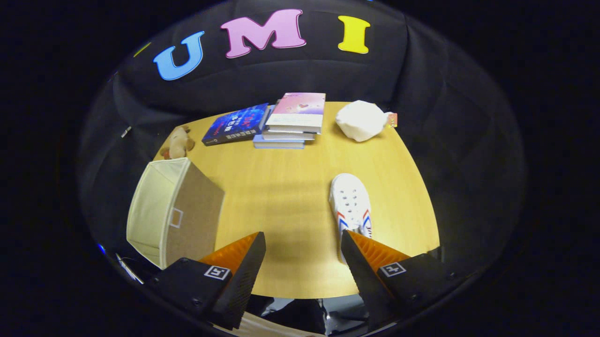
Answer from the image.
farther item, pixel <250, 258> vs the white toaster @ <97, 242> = no white toaster in this image
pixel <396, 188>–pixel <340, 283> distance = 30.1 cm
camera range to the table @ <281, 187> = 39.5 cm
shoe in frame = true
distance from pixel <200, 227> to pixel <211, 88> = 76.2 cm
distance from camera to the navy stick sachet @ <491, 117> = not visible
